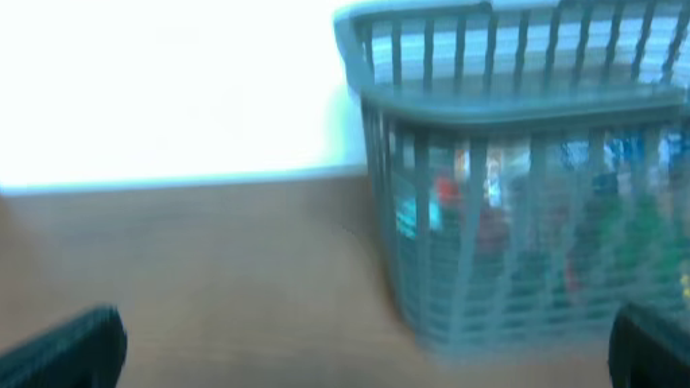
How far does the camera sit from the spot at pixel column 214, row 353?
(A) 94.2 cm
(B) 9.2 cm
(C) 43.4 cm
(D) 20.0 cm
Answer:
(C) 43.4 cm
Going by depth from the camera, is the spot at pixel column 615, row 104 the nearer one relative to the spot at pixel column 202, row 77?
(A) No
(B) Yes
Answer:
(B) Yes
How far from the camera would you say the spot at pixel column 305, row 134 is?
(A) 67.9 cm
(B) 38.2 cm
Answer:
(A) 67.9 cm
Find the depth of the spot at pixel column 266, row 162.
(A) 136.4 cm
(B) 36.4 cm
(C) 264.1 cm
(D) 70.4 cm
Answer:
(D) 70.4 cm
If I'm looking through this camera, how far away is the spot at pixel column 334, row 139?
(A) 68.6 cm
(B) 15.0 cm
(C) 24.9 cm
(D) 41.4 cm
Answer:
(A) 68.6 cm
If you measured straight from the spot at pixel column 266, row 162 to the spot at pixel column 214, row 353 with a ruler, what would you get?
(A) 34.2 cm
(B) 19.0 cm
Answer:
(A) 34.2 cm
